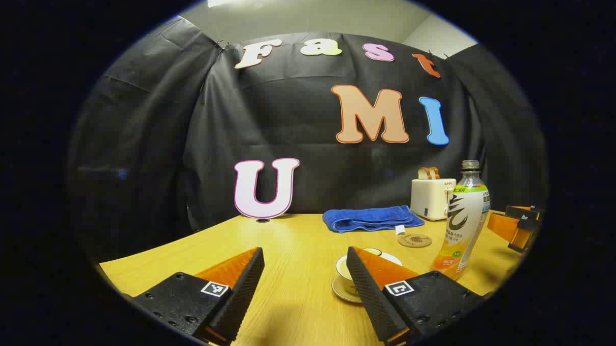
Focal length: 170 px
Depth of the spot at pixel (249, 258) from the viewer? 11.1 cm
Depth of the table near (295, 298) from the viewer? 14.8 cm
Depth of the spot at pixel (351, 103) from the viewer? 64.9 cm
